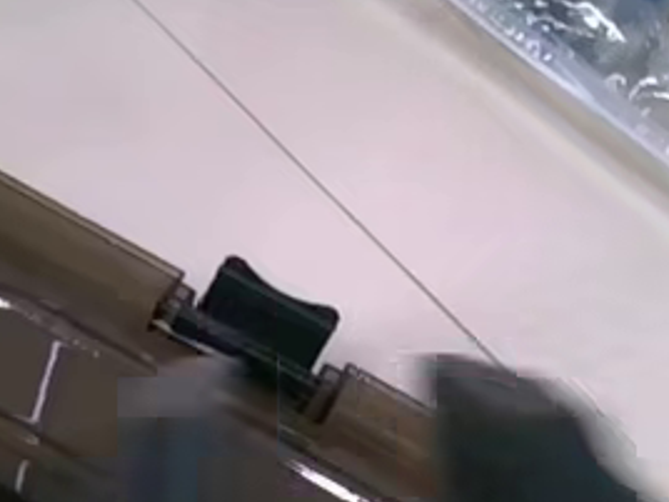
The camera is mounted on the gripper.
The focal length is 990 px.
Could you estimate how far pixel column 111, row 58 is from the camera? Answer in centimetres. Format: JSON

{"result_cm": 33.9}

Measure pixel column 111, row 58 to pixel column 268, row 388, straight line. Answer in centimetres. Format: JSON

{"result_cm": 15.3}

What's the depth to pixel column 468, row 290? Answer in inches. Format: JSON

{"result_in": 12.6}

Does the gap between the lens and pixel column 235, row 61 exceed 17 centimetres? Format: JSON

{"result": true}

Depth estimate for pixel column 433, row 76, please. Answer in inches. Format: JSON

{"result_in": 16.7}

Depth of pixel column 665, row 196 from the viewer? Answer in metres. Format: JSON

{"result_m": 0.426}

